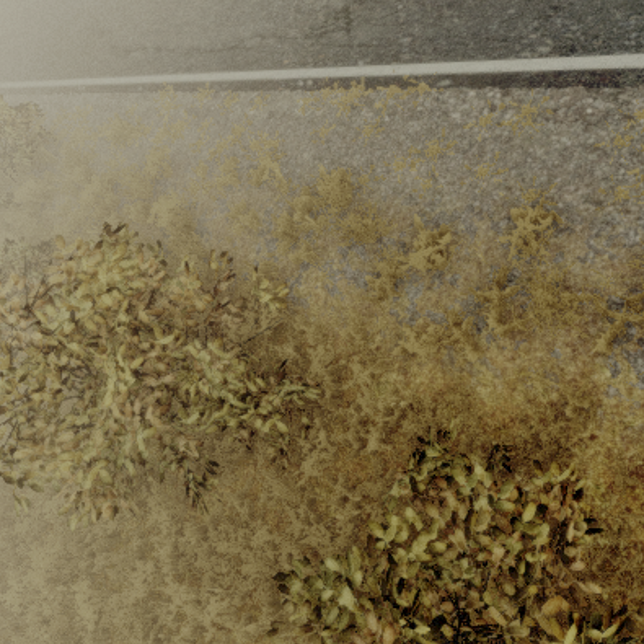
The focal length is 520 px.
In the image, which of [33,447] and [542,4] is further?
[542,4]

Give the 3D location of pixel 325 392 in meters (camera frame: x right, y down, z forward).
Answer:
(0.04, 0.85, 6.77)

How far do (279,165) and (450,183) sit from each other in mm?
2976

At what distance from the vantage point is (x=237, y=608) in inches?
267

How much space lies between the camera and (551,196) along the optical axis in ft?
19.1

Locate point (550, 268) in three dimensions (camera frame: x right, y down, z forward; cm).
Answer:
(248, -61, 563)

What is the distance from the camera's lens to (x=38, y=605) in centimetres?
819

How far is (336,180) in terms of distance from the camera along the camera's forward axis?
6998 mm

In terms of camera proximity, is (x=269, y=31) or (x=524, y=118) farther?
(x=269, y=31)

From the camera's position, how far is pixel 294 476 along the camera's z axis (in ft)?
21.8

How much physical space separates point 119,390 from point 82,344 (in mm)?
739

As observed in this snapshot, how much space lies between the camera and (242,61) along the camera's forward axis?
365 inches

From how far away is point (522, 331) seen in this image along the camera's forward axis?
5.64m

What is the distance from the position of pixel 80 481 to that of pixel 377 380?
338 centimetres

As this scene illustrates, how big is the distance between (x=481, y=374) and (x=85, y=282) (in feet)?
13.7

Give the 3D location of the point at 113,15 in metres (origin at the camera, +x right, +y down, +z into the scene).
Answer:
(-5.35, -7.87, 12.54)

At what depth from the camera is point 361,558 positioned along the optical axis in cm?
384

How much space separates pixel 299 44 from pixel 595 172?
5490 mm

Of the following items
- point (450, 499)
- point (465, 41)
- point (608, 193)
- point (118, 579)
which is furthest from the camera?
point (118, 579)

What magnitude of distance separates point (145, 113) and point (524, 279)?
8.87m

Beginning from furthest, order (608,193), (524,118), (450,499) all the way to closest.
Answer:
(524,118)
(608,193)
(450,499)

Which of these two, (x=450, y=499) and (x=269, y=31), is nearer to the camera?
(x=450, y=499)

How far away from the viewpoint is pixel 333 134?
25.6 ft
